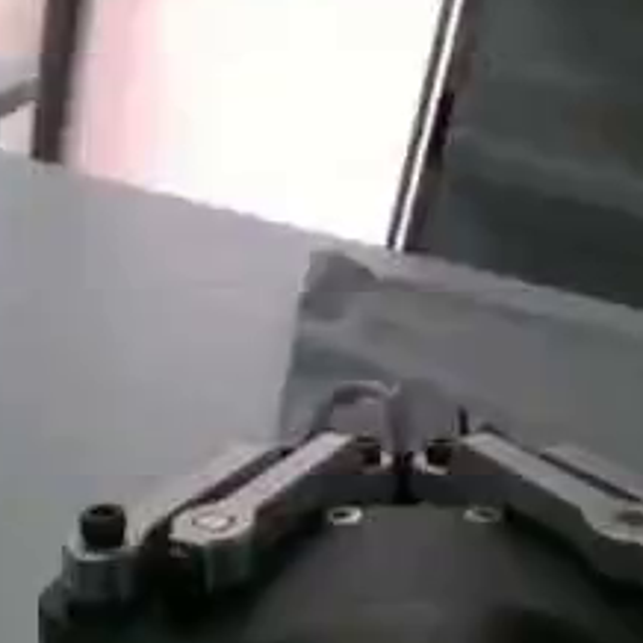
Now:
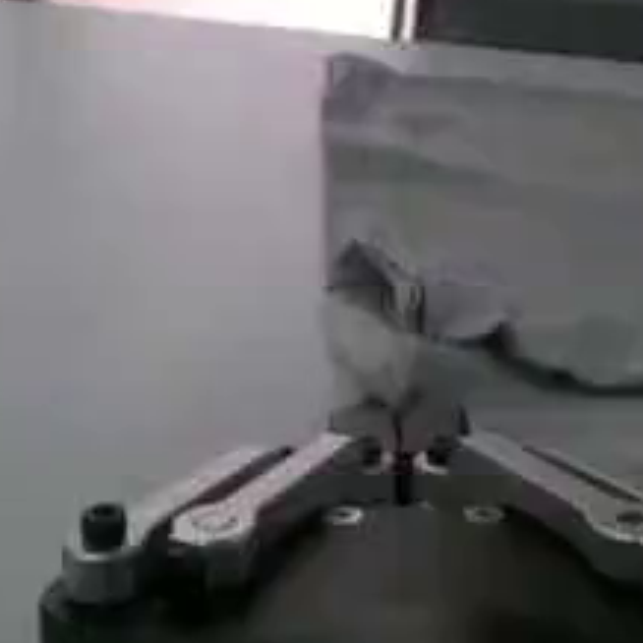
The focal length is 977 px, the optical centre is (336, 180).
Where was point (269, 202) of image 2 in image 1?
[236, 412]
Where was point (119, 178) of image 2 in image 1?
[105, 370]
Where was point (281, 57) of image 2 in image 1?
[276, 249]
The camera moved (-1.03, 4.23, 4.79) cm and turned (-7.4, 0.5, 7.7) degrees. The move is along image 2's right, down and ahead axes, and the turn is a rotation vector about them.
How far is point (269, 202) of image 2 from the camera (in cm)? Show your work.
Same point in image 1: (236, 412)
Lens distortion: small
Corrected for the turn = (236, 412) rotated by (7.4, -0.5, -7.7) degrees = (253, 294)
Disparity in y = 294 − 202 = 92 px
Pixels from centre = 294 − 180 = 114 px
Depth = (focal length × move down − pixels from centre × move ahead) ÷ disparity = (977 × 4.23 − 114 × 4.79) ÷ 92 = (4132.71 − 546.06) ÷ 92 = 3586.65 ÷ 92 = 39.0 cm
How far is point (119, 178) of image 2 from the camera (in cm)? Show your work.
Same point in image 1: (105, 370)
Lens distortion: small
Corrected for the turn = (105, 370) rotated by (7.4, -0.5, -7.7) degrees = (119, 271)
Disparity in y = 271 − 178 = 93 px
Pixels from centre = 271 − 180 = 91 px
Depth = (focal length × move down − pixels from centre × move ahead) ÷ disparity = (977 × 4.23 − 91 × 4.79) ÷ 93 = (4132.71 − 435.89) ÷ 93 = 3696.82 ÷ 93 = 39.8 cm
